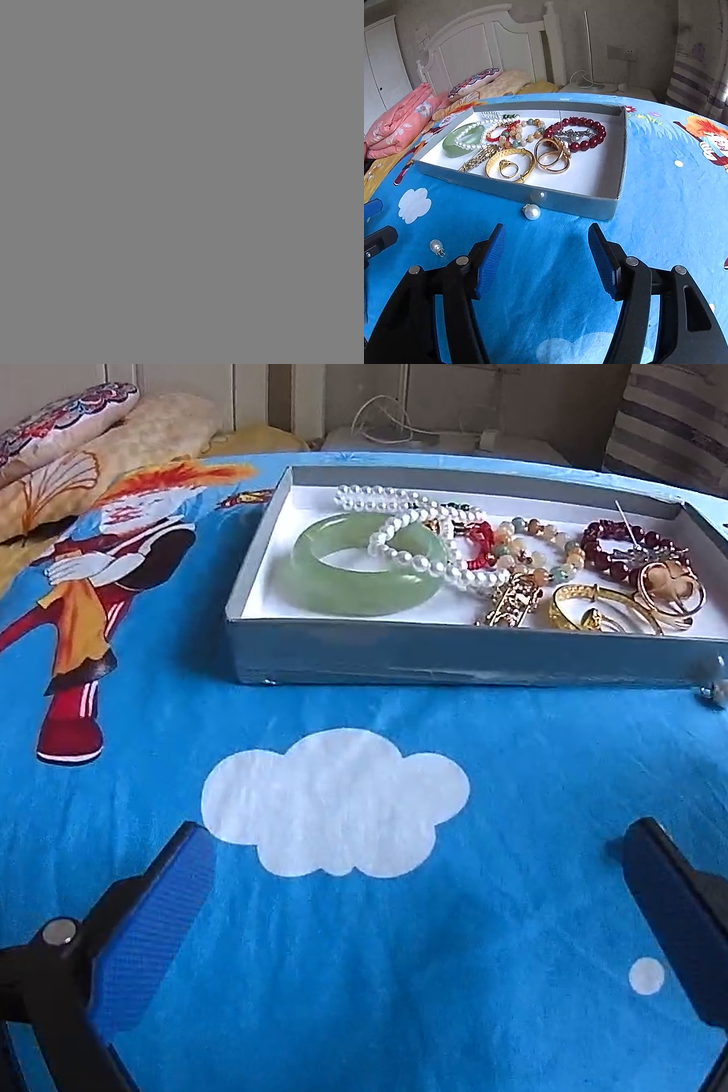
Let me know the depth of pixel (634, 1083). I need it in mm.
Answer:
Approx. 97 millimeters.
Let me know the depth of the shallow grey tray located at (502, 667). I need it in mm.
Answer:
Approx. 187 millimeters.
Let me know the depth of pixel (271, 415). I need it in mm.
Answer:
Approx. 935 millimeters.
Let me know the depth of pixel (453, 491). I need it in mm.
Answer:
Approx. 296 millimeters.
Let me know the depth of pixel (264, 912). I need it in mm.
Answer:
Approx. 138 millimeters.
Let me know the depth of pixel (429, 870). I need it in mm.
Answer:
Approx. 147 millimeters.
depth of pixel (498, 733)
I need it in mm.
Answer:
Approx. 183 millimeters.
